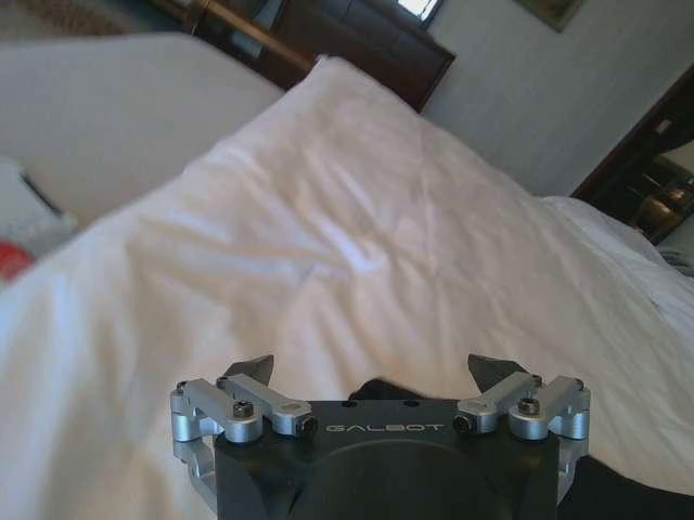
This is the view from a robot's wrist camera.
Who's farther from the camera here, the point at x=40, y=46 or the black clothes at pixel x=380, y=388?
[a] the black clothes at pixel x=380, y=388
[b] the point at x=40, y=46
[b] the point at x=40, y=46
